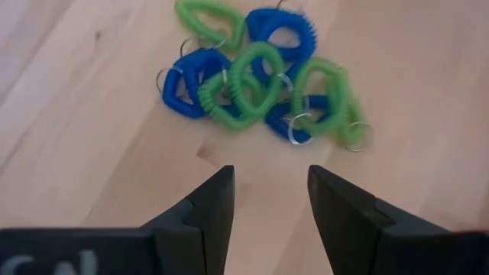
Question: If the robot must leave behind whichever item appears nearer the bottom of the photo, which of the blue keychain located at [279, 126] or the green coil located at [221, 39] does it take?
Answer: the green coil

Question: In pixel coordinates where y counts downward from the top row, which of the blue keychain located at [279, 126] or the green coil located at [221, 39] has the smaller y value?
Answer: the green coil

